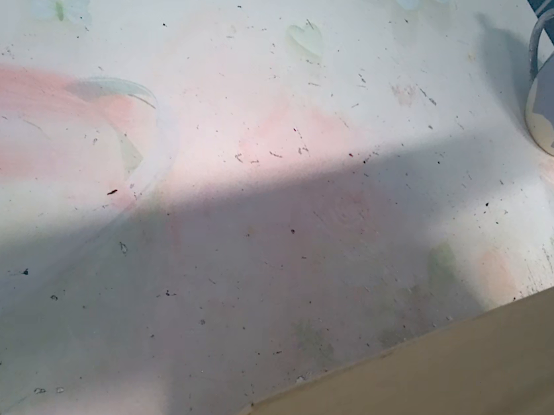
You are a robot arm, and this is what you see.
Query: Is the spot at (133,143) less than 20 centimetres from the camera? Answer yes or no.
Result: no
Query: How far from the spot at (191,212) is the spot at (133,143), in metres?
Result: approx. 0.057 metres
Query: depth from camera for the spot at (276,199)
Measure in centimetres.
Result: approx. 33.9 centimetres
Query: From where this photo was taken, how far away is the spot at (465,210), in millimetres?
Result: approx. 416 millimetres
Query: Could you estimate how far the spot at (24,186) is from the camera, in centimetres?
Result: approx. 27.5 centimetres
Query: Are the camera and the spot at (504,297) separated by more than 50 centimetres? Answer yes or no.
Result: no
